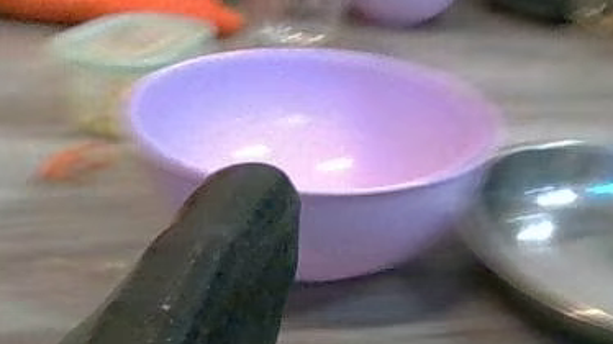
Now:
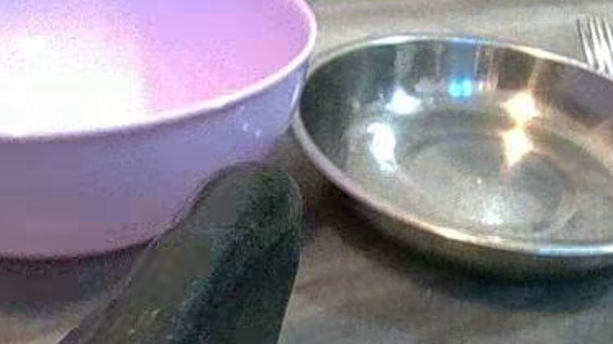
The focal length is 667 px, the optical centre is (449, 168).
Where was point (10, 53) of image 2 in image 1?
[272, 127]
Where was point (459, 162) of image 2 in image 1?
[602, 254]
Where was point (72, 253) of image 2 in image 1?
[297, 278]
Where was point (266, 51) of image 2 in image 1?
[453, 144]
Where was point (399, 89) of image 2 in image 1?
[558, 185]
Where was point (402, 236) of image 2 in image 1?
[541, 306]
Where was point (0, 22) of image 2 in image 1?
[269, 105]
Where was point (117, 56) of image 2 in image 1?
[342, 136]
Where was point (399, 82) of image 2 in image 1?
[558, 179]
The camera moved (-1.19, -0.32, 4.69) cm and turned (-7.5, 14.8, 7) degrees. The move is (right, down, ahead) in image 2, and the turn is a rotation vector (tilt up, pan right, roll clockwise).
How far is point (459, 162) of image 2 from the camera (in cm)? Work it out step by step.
Match in image 1: (602, 254)
Lens distortion: small
With the camera's turn undone = (602, 254) rotated by (7.5, -14.8, -7) degrees = (431, 157)
Parallax in x = 431 − 459 = -28 px
Pixels from centre = 431 − 449 = -18 px
Depth = (focal length × move right − pixels from centre × move ahead) / parallax = (667 × (-1.19) − (-18) × 4.69) / (-28) = (-793.73 − (-84.42)) / (-28) = -709.31 / (-28) = 25.3 cm
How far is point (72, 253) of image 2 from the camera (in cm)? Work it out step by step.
Match in image 1: (297, 278)
Lens distortion: small
With the camera's turn undone = (297, 278) rotated by (7.5, -14.8, -7) degrees = (115, 226)
Parallax in x = 115 − 72 = 43 px
Pixels from centre = 115 − 449 = -334 px
Depth = (focal length × move right − pixels from centre × move ahead) / parallax = (667 × (-1.19) − (-334) × 4.69) / 43 = (-793.73 − (-1566.46)) / 43 = 772.73 / 43 = 18.0 cm
